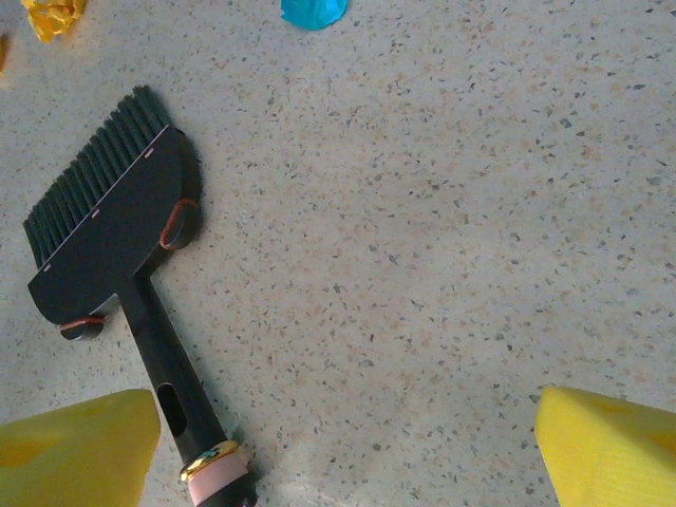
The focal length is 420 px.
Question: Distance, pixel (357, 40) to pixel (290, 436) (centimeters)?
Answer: approximately 20.8 centimeters

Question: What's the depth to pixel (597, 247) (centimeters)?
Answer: approximately 16.0 centimeters

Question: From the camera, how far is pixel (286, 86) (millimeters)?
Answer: approximately 235 millimeters

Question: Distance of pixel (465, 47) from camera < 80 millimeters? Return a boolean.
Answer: false

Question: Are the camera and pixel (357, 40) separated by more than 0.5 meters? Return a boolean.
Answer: false

